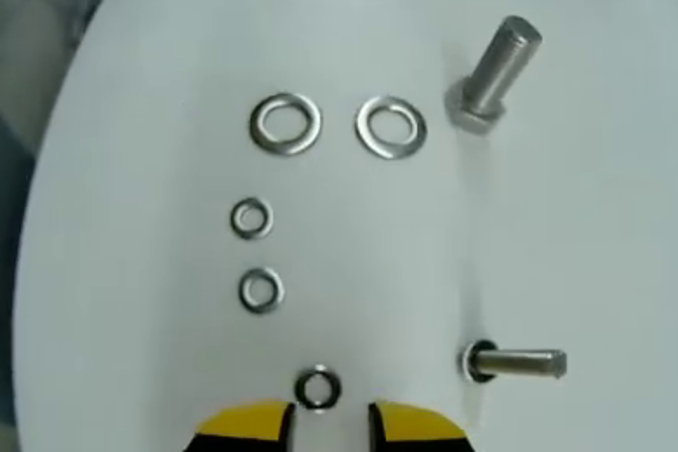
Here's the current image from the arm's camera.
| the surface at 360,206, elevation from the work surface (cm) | 0.0 |
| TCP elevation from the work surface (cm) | 1.6 |
